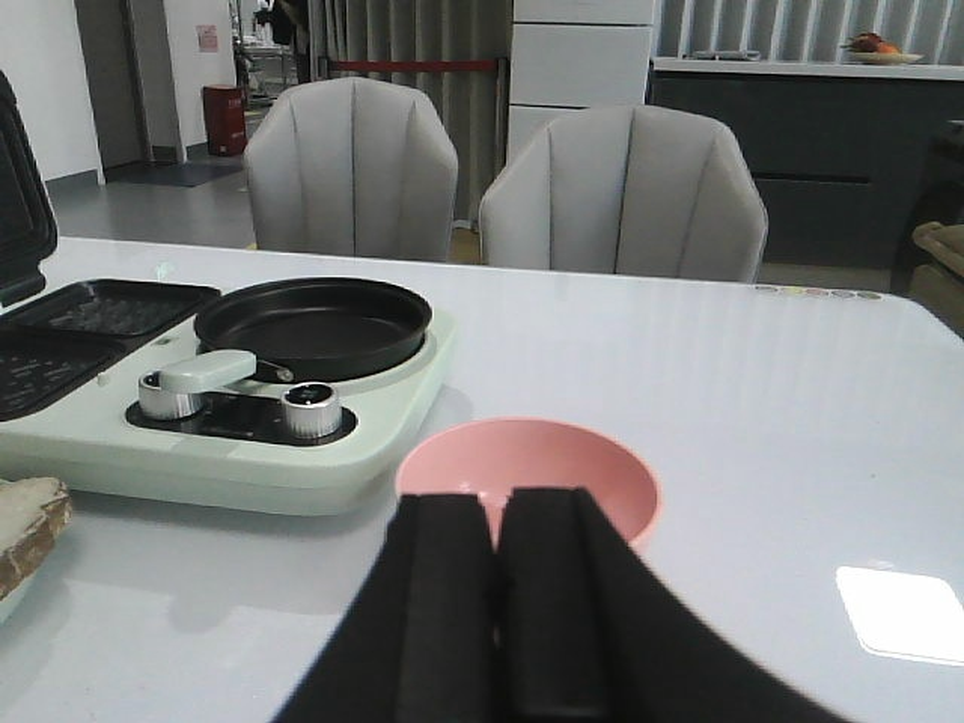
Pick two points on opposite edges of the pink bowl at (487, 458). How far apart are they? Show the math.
True size: about 13.1 cm
Edge pixels: (398, 472), (657, 486)
Size in the image = sqrt((657 - 398)^2 + (486 - 472)^2) = 259 px
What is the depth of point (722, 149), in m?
1.240
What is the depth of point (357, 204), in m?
1.814
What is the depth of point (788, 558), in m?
0.413
